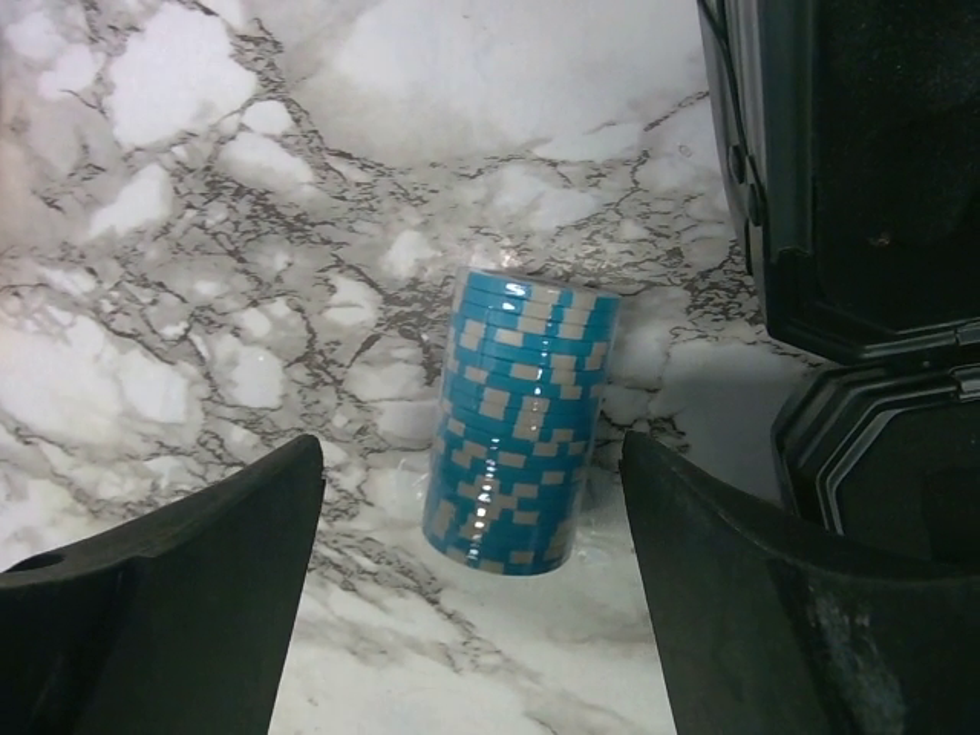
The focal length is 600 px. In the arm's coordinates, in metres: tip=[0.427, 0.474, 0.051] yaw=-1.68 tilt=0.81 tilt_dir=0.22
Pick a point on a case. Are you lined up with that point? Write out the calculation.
Case: pixel (846, 100)
Where the gripper would land if it went straight down: (471, 450)
Error right in the picture ≈ 0.071 m
Error up in the picture ≈ 0.061 m
Picture right, in the arm's axes = (cos(yaw), sin(yaw)) = (cos(-1.68), sin(-1.68)) = (-0.109, -0.994)
Picture up, in the arm's axes = (-sin(yaw), cos(yaw)) = (0.994, -0.109)
Move = error right × picture right + error up × picture up = 0.071 × (-0.109, -0.994) + 0.061 × (0.994, -0.109) = (0.053, -0.077) m
Goal = tip + move = (0.427, 0.474) + (0.053, -0.077) = (0.480, 0.397) m
Length of the move = √(0.053² + (-0.077)²) = 0.093 m
Lined up (within 0.02 m)? 0.093 ≥ 0.02, so no
